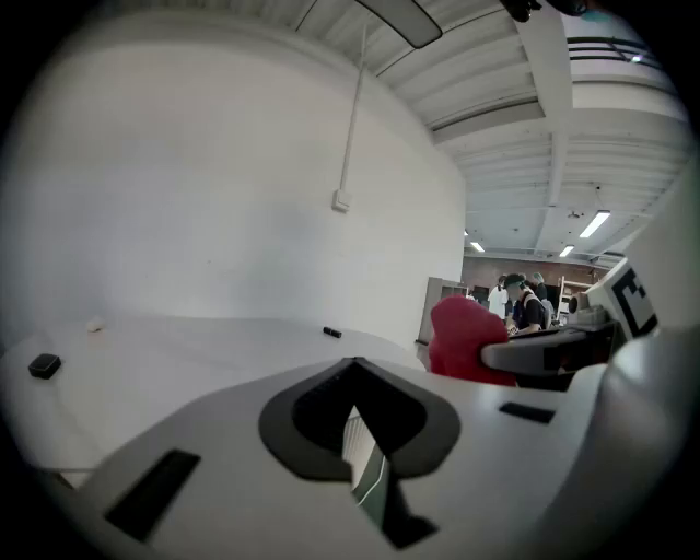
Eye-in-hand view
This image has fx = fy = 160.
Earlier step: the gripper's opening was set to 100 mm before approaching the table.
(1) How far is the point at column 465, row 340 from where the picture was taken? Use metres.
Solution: 0.147
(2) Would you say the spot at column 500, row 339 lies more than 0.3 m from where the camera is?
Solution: no
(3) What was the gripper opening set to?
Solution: The gripper opening was set to 100 mm.
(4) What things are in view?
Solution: White table, small dark objects, red object, white wall, ceiling lights, people
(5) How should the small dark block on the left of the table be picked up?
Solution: Grip it gently by opposite sides and lift it straight up.
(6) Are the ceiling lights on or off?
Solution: On
